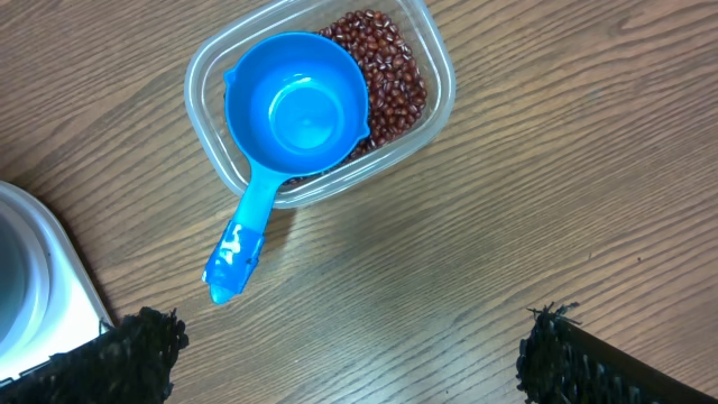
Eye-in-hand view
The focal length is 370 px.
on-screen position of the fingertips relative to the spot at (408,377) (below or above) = above
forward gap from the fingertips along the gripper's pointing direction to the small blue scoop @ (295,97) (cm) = 19.6
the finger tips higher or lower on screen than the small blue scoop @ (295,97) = lower
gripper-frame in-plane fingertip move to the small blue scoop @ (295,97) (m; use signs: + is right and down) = [-0.044, -0.030]
